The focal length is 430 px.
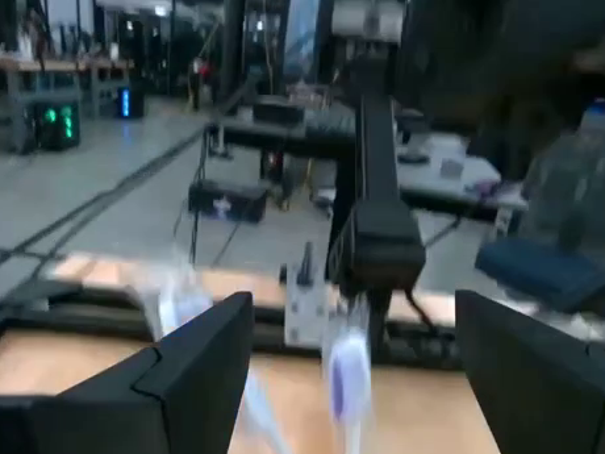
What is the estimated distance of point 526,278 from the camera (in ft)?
5.104

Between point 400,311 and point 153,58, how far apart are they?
5.448m

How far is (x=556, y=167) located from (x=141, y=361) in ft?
7.079

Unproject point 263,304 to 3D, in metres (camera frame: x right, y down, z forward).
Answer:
(-0.046, 0.092, 0.504)

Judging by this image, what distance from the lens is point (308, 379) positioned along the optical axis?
420 mm

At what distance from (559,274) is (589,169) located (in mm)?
522

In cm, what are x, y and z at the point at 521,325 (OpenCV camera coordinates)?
(4.3, 1.9, 8.2)

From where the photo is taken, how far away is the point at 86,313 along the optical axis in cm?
44.8

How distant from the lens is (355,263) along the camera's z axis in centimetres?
39.6

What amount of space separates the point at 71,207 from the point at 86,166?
1.076 m

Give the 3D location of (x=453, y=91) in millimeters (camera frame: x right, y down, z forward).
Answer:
(55, -50, 154)

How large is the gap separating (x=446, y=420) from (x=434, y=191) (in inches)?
26.05

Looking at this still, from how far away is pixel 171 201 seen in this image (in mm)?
3334

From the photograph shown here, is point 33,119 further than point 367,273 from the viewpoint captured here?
Yes

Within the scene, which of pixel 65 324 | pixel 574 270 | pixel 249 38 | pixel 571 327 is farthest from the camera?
pixel 574 270

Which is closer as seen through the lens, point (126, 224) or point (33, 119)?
point (126, 224)

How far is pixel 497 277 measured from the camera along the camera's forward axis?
1640mm

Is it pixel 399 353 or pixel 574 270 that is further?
pixel 574 270

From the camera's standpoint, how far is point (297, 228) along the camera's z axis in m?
3.126

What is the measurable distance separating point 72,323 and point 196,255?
2118 millimetres

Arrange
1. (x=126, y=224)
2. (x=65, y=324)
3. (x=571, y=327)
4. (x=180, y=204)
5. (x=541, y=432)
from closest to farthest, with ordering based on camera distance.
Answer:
1. (x=541, y=432)
2. (x=65, y=324)
3. (x=571, y=327)
4. (x=126, y=224)
5. (x=180, y=204)

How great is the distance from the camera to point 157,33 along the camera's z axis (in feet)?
16.632

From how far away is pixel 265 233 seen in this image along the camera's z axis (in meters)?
2.968
